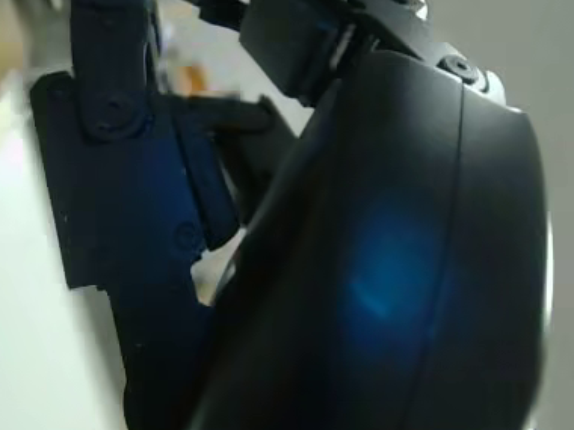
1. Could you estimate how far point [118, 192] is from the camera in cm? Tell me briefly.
7.2 cm or so.
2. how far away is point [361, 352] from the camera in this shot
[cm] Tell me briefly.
Somewhere near 5.8 cm.
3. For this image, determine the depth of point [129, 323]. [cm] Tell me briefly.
The depth is 7.2 cm.
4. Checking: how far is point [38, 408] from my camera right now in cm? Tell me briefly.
45.8 cm or so.
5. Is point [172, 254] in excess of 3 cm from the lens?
Yes.
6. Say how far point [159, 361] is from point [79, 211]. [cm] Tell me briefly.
It's about 2.7 cm.
